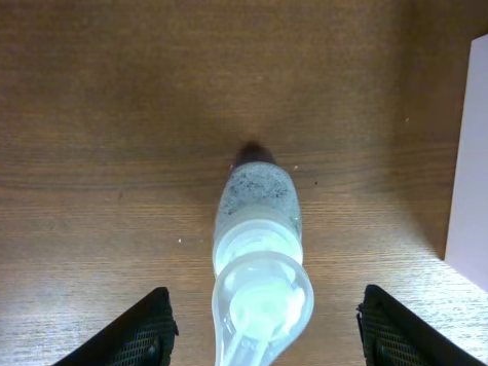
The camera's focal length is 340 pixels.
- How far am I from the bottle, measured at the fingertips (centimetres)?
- I estimate 1.0 cm.
